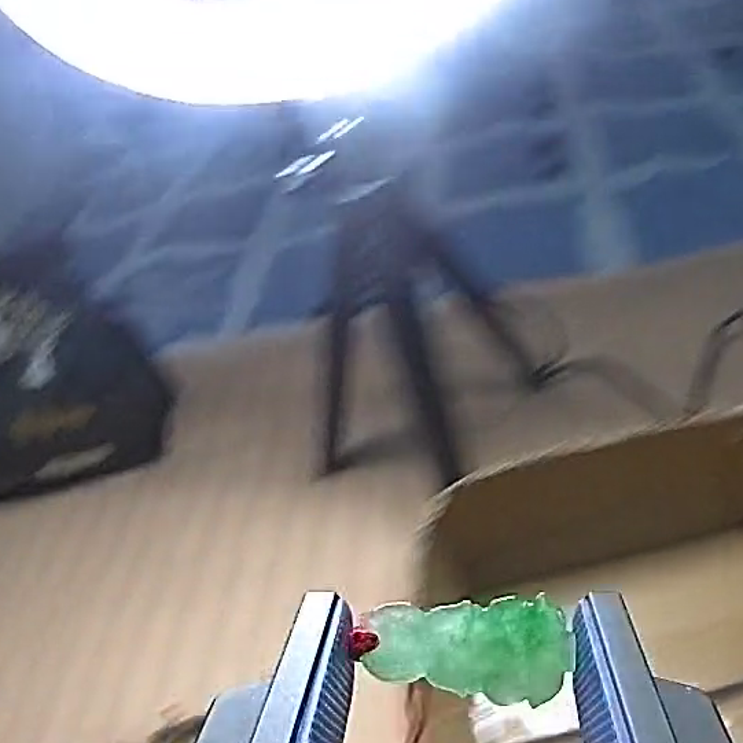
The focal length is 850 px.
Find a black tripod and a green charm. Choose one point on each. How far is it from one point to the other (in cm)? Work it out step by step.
Black tripod: at (383, 243), depth ≈ 33.8 cm
Green charm: at (506, 647), depth ≈ 11.8 cm
Gap across the image ≈ 10.5 cm
Depth gap = 33.8 - 11.8 = 22.0 cm
Straight-line distance = √(gap across the image² + depth gap²) = √(10.5² + 22.0²) = 24.4 cm
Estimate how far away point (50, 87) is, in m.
1.015
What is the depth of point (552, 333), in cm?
49.7
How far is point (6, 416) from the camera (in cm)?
46.3
